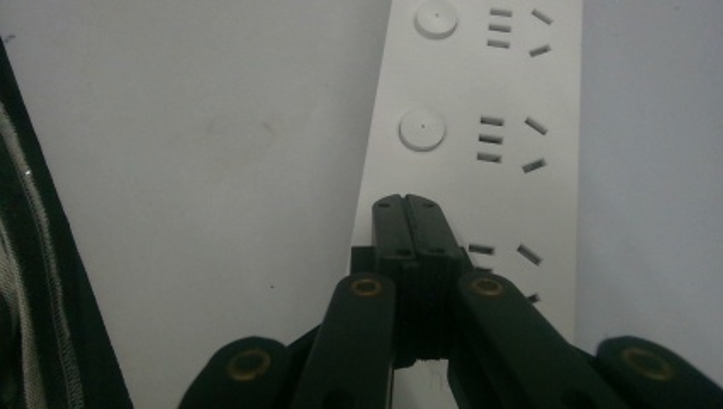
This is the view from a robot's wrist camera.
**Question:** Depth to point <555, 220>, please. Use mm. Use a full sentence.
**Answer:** From where the picture was taken, point <555, 220> is about 110 mm away.

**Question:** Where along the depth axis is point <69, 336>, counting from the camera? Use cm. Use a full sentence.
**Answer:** From where the picture was taken, point <69, 336> is about 13 cm away.

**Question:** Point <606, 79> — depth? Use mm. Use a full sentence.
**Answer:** The depth of point <606, 79> is 159 mm.

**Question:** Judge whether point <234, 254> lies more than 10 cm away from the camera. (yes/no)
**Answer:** yes

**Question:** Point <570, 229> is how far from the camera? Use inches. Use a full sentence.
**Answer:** The z-distance from the camera to point <570, 229> is 4 in.

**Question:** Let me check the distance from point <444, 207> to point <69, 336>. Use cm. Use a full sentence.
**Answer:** In the real scene, point <444, 207> and point <69, 336> are separated by 14 cm, point to point.

